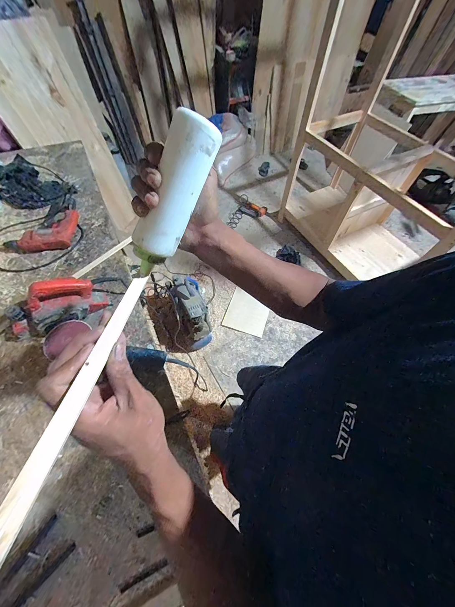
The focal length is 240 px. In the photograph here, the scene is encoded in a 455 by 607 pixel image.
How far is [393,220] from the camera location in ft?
7.066

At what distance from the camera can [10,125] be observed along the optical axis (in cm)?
126.7

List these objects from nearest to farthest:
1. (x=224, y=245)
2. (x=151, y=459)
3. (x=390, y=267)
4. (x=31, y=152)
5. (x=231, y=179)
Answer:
(x=151, y=459)
(x=224, y=245)
(x=31, y=152)
(x=390, y=267)
(x=231, y=179)

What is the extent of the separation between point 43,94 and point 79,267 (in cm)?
132.7

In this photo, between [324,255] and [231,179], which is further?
[231,179]

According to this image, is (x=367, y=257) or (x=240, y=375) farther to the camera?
(x=367, y=257)

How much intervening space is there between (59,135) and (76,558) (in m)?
2.012

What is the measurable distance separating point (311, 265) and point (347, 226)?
374 mm

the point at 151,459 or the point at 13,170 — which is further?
the point at 13,170

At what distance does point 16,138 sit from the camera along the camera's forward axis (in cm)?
130.2

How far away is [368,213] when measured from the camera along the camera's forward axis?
5.549 feet

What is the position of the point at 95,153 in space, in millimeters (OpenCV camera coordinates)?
(-975, -1110, 1740)

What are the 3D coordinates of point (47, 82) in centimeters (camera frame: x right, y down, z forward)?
(-105.8, -130.1, 138.4)

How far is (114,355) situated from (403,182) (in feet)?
6.525

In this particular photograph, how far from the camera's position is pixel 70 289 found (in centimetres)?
67.1

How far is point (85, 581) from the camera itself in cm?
46.8

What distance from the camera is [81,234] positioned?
937 millimetres

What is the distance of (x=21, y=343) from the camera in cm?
70.0

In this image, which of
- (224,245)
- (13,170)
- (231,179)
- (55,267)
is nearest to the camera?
(224,245)

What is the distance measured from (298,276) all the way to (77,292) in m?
0.654

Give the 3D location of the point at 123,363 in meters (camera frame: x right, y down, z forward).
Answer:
(-0.105, 0.061, 0.238)

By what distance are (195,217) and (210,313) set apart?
4.595 feet

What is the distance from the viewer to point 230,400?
54.96 inches
